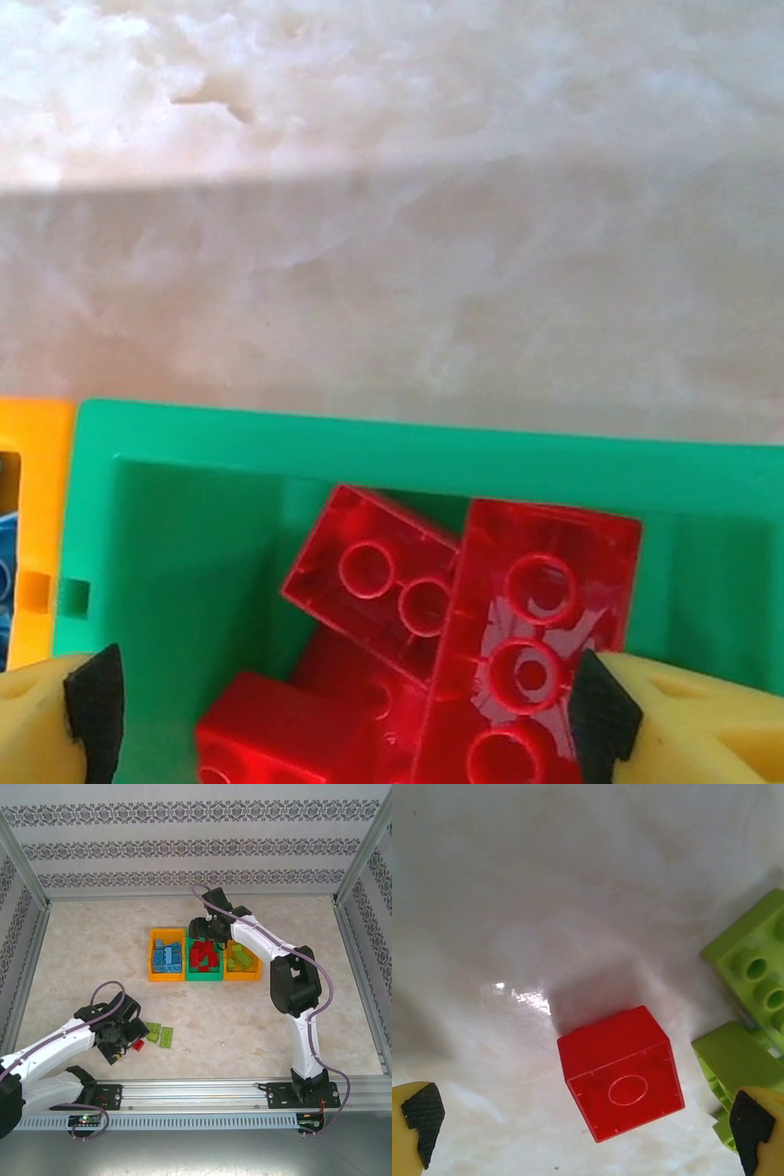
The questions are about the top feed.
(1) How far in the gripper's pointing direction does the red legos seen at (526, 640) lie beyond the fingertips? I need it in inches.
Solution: around 1.1in
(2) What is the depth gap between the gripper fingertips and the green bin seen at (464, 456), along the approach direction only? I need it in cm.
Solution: around 2.3cm
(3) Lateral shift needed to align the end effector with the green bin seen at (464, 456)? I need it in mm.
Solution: right: 18mm
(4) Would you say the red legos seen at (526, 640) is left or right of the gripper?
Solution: right
